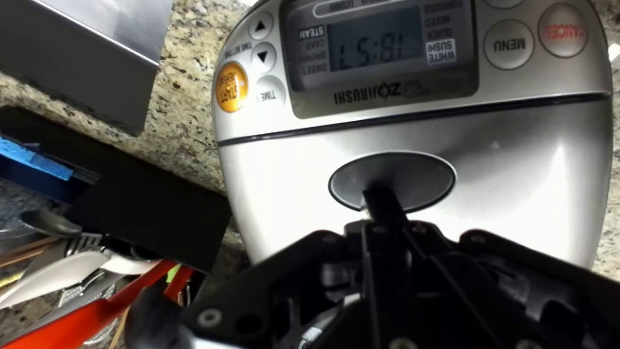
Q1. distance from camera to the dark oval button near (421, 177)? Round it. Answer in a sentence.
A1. Looking through the camera, the dark oval button near (421, 177) is about 0.17m away.

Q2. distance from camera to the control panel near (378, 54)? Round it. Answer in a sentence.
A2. Looking through the camera, the control panel near (378, 54) is about 0.16m away.

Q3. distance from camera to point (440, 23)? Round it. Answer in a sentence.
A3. Looking through the camera, point (440, 23) is about 0.15m away.

